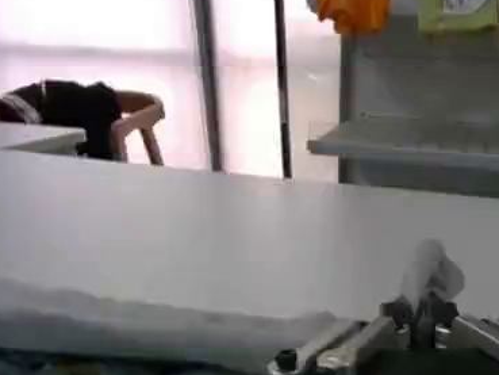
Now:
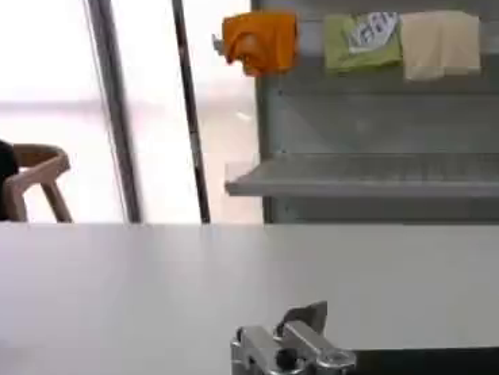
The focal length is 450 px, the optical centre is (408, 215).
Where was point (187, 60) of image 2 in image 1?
[282, 15]
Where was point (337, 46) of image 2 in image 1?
[431, 7]
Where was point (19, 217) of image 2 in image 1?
[121, 157]
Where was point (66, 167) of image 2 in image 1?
[162, 115]
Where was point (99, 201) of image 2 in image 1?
[188, 149]
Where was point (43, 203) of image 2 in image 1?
[141, 147]
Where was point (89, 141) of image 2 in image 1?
[181, 92]
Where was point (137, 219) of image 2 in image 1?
[220, 169]
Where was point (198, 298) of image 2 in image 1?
[295, 255]
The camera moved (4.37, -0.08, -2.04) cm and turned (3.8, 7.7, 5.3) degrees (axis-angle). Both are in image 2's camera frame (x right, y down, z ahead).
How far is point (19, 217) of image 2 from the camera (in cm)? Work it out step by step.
Match in image 1: (121, 157)
Lens distortion: too large to triangulate
Estimated depth ~ 135.6 cm
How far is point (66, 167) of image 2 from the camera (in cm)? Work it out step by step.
Match in image 1: (162, 115)
Lens distortion: small
Without the rotation = (162, 115) rotated by (-3.8, -7.7, -5.3) degrees = (72, 166)
Parallax in x = 72 - 66 = 6 px, too small to triangulate
Estimated depth ~ 161.1 cm
